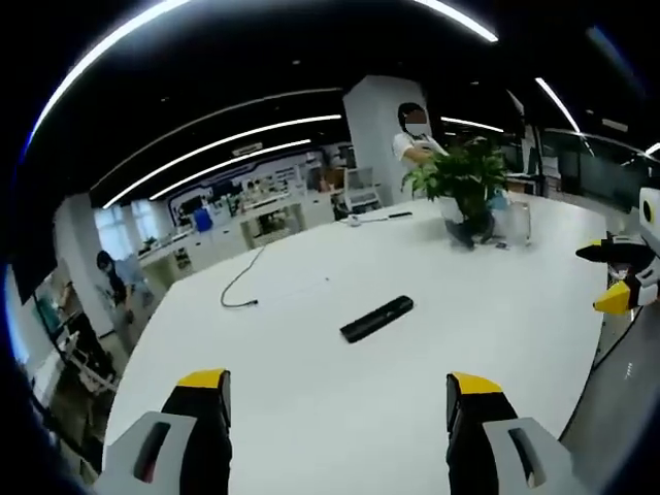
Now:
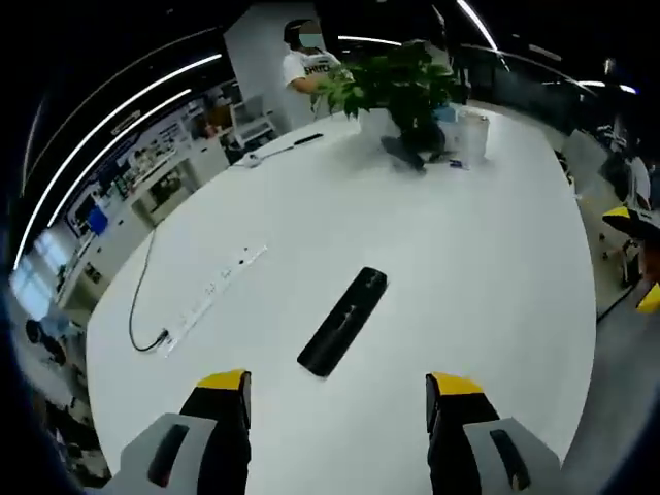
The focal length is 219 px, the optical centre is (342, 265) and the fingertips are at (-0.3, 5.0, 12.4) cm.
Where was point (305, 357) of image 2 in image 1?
[346, 329]
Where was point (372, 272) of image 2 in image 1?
[406, 299]
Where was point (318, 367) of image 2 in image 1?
[351, 335]
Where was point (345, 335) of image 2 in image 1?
[376, 325]
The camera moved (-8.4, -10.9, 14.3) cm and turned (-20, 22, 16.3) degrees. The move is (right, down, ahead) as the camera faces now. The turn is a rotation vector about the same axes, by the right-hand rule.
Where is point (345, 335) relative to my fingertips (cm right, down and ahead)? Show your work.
Same point in image 1: (376, 325)
Lens distortion: small
Without the rotation = (376, 325) rotated by (20, -22, -16.3) degrees = (296, 248)
Parallax in y = 248 − 335 = -87 px
Pixels from centre = 248 − 265 = -17 px
Depth = (focal length × move down − pixels from centre × move ahead) / parallax = (219 × (-10.9) − (-17) × 14.3) / (-87) = (-2387.1 − (-243.1)) / (-87) = -2144 / (-87) = 24.6 cm
Right of the camera ≈ 0.4 cm
Down from the camera ≈ 8.2 cm
From the fingertips = (right, down, depth) − fingertips = (0.4, 8.2, 24.6) − (-0.3, 5.0, 12.4) = (0.7, 3.2, 12.2) cm
Between the fingers? no
